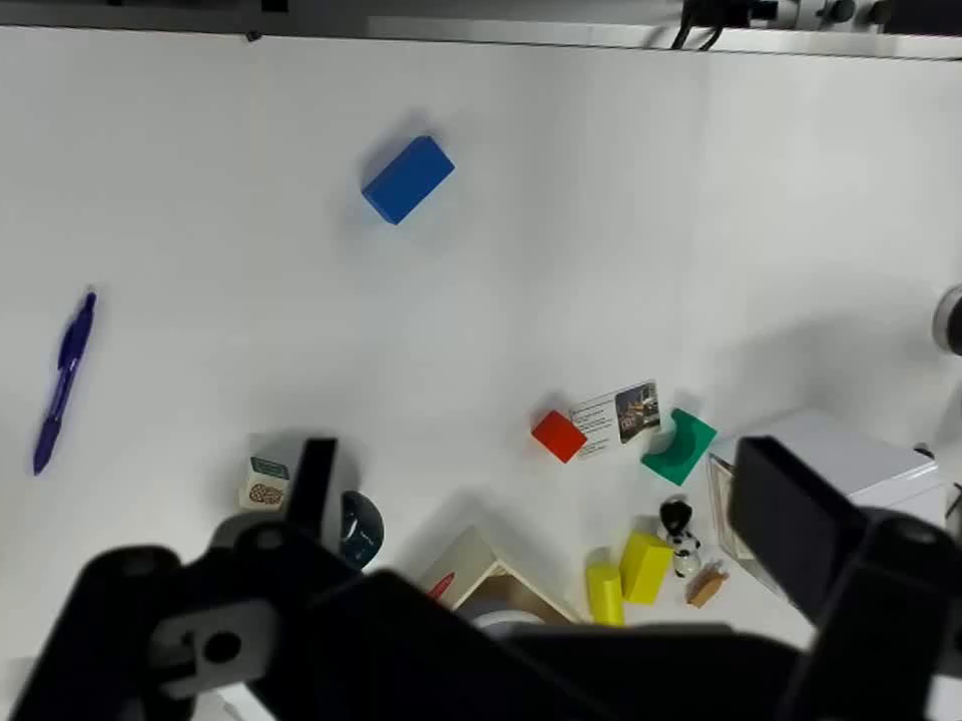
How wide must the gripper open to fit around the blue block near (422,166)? Approximately 3.4 centimeters.
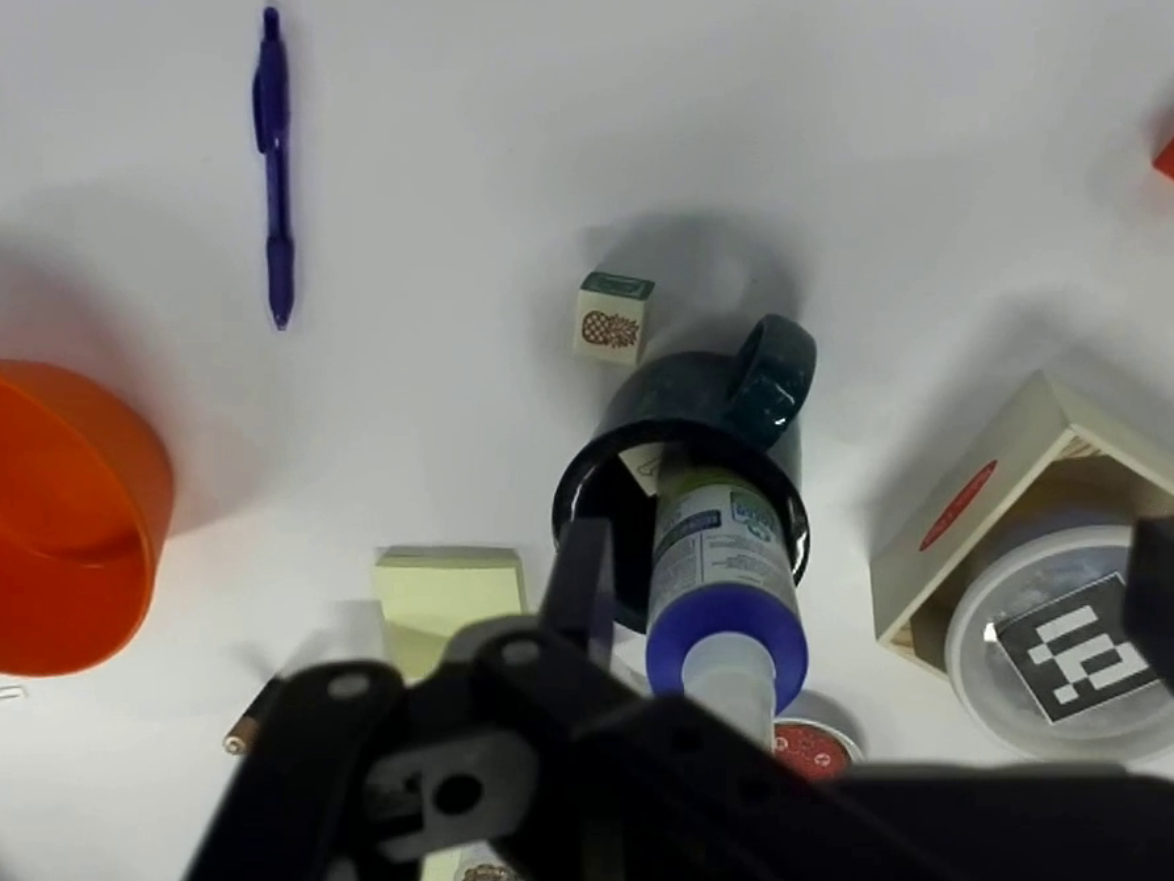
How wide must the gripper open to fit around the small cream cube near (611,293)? Approximately 2.9 centimeters.
